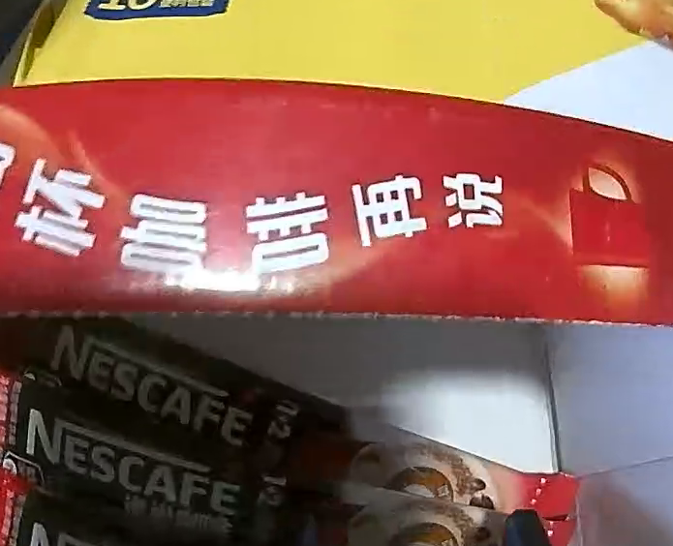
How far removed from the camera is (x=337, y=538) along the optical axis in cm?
12.2

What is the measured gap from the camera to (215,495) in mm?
122

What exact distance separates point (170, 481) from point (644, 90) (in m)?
0.133

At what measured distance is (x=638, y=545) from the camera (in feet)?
0.347

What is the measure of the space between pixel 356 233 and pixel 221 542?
0.079 metres

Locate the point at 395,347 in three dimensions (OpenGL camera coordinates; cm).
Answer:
(1.4, -1.8, -14.3)

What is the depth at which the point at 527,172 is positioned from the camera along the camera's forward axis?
3.39 inches

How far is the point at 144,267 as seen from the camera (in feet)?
0.242

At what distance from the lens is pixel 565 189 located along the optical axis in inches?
3.40

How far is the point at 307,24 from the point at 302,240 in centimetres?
5.3

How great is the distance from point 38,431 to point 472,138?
108 mm

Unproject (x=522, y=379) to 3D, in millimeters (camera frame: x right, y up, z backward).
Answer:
(48, -27, -146)

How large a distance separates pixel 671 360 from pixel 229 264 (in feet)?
0.272

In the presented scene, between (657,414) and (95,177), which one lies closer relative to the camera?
(95,177)

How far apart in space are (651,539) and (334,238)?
0.297ft

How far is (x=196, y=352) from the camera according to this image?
0.434ft

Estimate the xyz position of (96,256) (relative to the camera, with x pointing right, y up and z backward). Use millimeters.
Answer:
(-31, 3, -73)

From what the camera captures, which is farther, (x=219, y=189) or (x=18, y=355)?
(x=18, y=355)

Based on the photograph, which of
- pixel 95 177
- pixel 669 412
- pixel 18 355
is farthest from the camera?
pixel 18 355

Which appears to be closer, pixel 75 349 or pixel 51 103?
pixel 51 103

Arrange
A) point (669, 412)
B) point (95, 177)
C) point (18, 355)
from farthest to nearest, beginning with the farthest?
point (18, 355), point (669, 412), point (95, 177)

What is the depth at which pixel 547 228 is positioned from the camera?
84 mm

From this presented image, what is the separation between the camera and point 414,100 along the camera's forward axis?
0.087m
